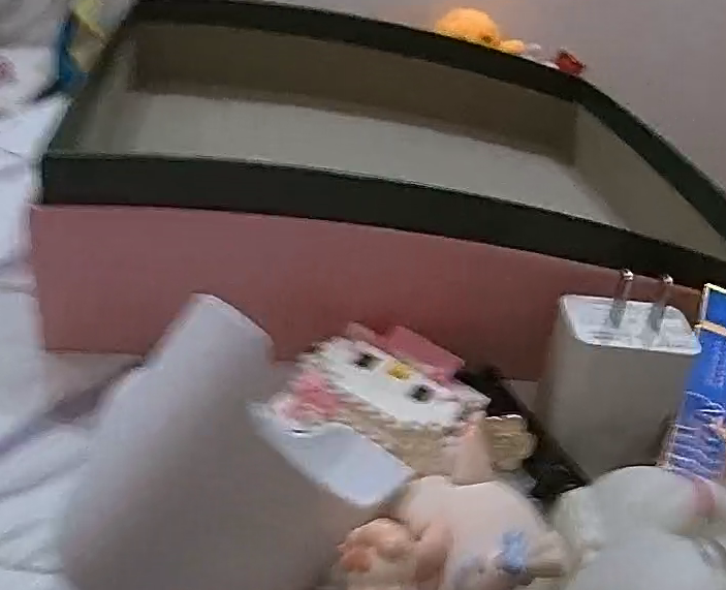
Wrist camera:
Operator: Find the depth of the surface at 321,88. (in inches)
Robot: About 14.4 in
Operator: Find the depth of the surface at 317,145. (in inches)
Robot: About 12.2 in
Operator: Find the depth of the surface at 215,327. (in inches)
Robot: About 3.8 in
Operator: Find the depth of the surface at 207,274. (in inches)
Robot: About 6.3 in
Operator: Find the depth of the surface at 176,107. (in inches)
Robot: About 12.3 in
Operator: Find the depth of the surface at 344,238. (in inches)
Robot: About 6.4 in
